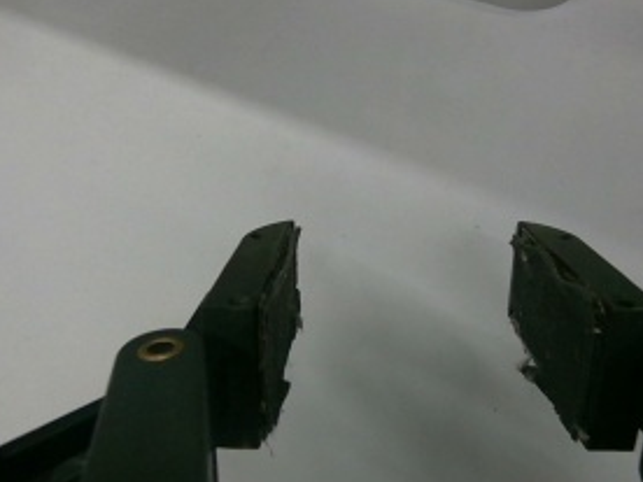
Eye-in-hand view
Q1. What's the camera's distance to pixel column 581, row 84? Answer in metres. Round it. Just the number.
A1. 0.15

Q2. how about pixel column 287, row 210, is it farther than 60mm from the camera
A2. Yes

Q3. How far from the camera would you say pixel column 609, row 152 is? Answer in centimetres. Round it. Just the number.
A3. 14

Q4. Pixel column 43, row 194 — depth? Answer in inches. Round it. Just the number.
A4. 6

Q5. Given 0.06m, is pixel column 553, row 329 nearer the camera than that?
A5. No

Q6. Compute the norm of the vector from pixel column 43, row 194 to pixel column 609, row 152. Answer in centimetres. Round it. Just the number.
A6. 17

